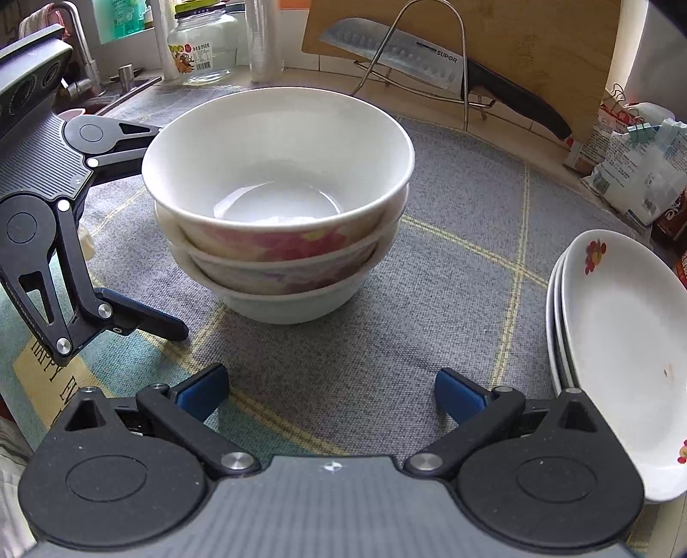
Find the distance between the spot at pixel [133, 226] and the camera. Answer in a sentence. The camera sees the spot at pixel [133, 226] at a depth of 20.9 centimeters.
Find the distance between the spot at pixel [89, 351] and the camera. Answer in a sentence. The camera sees the spot at pixel [89, 351] at a depth of 15.1 centimeters.
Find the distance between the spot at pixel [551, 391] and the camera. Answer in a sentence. The camera sees the spot at pixel [551, 391] at a depth of 14.4 centimeters.
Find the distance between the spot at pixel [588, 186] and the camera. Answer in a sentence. The camera sees the spot at pixel [588, 186] at a depth of 27.2 centimeters.
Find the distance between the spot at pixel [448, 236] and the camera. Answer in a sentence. The camera sees the spot at pixel [448, 236] at a depth of 20.7 centimeters.
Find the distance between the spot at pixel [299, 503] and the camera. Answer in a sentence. The camera sees the spot at pixel [299, 503] at a depth of 4.3 centimeters.
